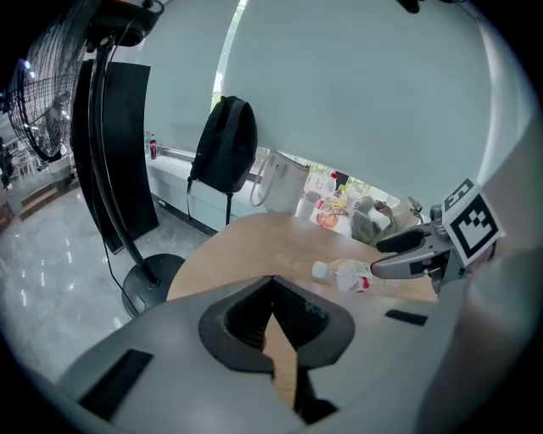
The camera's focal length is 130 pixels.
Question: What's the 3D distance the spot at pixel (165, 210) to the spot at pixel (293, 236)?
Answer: 114.7 cm

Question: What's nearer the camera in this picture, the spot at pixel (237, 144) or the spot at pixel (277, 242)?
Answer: The spot at pixel (277, 242)

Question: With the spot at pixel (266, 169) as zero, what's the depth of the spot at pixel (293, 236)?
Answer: -26.4 cm

